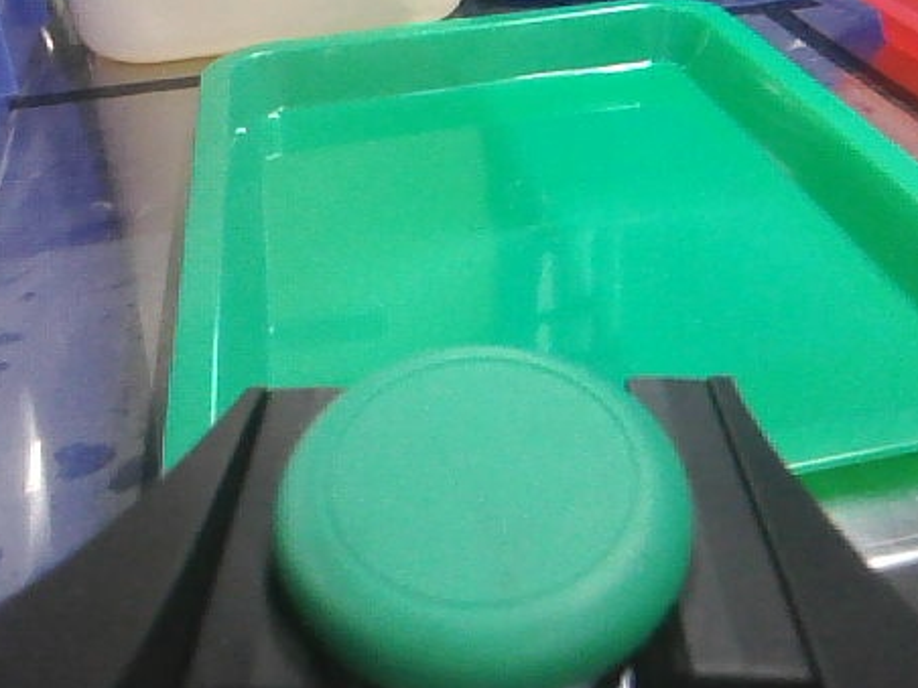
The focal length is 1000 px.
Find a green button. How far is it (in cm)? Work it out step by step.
Position in the image: (484, 506)
Opposite edges: (275, 526), (691, 526)
Span in pixels = 691 - 275 = 416 px
Physical span ≈ 3.5 cm
Distance = focal length × physical span / span in pixels = 1000 × 3.5 / 416 = 8.4 cm
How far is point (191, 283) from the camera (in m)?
0.32
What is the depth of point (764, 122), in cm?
43.9
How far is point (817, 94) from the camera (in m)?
0.42
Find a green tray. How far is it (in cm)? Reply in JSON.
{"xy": [616, 189], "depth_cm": 41.7}
